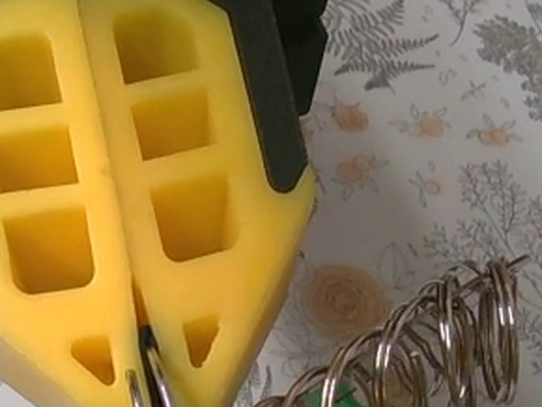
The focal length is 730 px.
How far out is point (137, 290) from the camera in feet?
0.295

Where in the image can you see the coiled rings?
(397, 387)

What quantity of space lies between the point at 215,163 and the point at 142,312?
0.021m

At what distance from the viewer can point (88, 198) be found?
0.090 m

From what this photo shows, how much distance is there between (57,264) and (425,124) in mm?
347

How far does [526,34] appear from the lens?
483mm

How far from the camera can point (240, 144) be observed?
9.6 cm

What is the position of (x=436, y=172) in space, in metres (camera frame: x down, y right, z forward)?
(-0.015, 0.084, 0.400)

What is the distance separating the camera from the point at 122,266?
0.089 m

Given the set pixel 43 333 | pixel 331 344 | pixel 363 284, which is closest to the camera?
pixel 43 333

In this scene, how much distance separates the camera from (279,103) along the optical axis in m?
0.099

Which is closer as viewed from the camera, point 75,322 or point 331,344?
point 75,322

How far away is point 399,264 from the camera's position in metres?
0.359

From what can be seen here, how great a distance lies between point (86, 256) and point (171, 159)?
1.7 centimetres

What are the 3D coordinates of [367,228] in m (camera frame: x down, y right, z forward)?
(0.013, 0.045, 0.368)

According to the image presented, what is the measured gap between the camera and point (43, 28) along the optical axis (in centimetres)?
9.4

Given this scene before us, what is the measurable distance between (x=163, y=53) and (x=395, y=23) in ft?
1.269

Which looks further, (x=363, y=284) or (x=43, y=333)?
(x=363, y=284)
